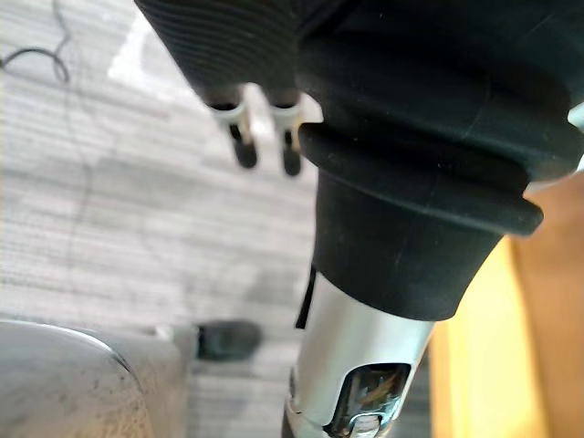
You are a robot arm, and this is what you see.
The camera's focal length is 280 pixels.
I need the depth offset of the surface at x=88, y=243 relative to the surface at x=383, y=216, please. I need it in m.
0.409

What's the depth of the surface at x=379, y=347 in this frame, in m?
0.073

Estimate how far the surface at x=299, y=364 lies from the surface at x=379, y=347 in the physical scene. I need it in m.
0.032

What is the depth value of the surface at x=227, y=115, in m?
0.141

whether the surface at x=442, y=284 is farther from the viewer than the surface at x=543, y=235
True or false?
False.

Measure the surface at x=383, y=216 to the surface at x=88, y=243, straight line. I need it in m.
0.560

Could you tell me how far apart the surface at x=227, y=115 and the surface at x=543, y=235 really are, in m?
0.539

